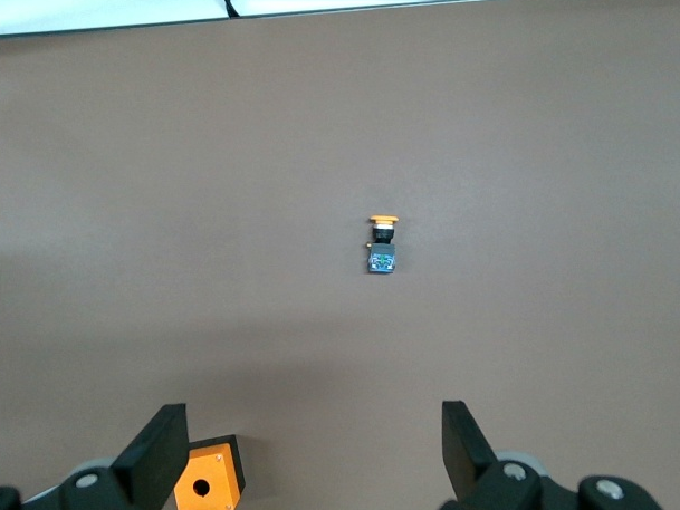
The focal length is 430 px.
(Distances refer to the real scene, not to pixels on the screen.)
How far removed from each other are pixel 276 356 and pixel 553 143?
493 millimetres

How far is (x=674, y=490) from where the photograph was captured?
0.592 meters

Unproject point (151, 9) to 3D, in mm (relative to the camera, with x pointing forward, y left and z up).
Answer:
(617, 272, 354)

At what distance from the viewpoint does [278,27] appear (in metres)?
0.618

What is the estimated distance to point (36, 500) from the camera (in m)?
0.105

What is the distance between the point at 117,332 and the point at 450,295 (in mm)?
477

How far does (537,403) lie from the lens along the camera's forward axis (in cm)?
59.9

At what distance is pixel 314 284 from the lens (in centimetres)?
61.1

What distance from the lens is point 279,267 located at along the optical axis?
0.613 meters

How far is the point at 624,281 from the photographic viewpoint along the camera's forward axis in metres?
0.597

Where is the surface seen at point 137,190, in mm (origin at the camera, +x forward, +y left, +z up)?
(622, 291, 94)

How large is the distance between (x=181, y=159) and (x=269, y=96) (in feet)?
0.509

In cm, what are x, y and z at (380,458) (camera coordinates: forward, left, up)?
(60.6, -5.7, -28.6)

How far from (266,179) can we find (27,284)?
0.381 meters

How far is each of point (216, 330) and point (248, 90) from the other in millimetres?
346

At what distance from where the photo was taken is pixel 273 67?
0.617 metres

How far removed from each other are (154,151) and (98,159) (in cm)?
8.3

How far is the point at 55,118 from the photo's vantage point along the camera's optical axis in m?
0.628
